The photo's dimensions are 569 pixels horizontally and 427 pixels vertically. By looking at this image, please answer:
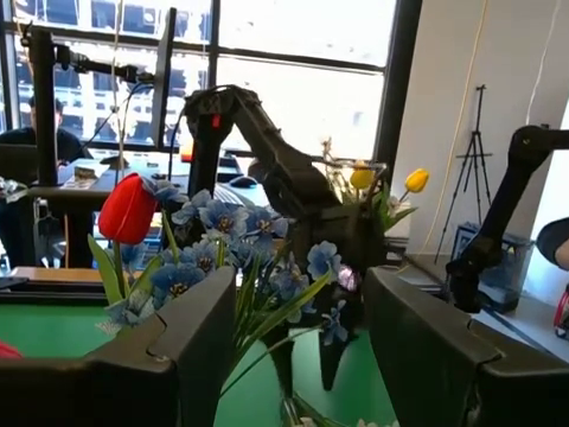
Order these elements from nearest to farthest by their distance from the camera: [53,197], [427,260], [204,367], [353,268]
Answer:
[204,367] < [353,268] < [53,197] < [427,260]

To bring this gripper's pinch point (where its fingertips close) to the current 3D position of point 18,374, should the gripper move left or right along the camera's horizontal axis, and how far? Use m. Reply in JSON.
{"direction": "left", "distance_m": 0.030}

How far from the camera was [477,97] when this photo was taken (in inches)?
130.33

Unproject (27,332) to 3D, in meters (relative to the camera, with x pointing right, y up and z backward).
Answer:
(-0.432, -0.200, -0.619)

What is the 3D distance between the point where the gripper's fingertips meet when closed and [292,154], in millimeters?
446

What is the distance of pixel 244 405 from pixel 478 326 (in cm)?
52.7

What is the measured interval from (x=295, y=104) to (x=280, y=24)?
675 millimetres

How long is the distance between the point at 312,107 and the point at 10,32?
2507 mm

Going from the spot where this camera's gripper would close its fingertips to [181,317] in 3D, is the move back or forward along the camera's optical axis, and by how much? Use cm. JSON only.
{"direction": "back", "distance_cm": 3.7}

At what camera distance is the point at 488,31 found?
10.412 feet

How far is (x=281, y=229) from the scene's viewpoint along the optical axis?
279 millimetres

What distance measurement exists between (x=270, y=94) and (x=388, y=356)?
11.401 feet

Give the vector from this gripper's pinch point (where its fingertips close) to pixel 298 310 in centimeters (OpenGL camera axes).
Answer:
(0.5, -5.8, -20.2)

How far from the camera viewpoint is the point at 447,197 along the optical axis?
11.548 ft

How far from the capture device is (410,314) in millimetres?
78

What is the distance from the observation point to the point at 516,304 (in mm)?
3461

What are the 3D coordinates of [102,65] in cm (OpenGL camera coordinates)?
(-56.4, 45.7, -115.9)

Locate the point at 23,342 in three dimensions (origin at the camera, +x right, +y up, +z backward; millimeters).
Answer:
(-422, -207, -593)

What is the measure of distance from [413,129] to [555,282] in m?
1.79

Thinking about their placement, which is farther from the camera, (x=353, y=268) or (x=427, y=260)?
(x=427, y=260)

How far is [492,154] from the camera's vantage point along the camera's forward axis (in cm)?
343.2

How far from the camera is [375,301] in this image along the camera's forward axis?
97 mm

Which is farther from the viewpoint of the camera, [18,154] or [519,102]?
[519,102]

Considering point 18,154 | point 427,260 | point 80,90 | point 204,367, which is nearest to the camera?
point 204,367

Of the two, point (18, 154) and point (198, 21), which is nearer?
point (18, 154)

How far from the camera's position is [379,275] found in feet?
0.32

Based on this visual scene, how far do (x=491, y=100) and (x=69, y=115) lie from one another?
3523 mm
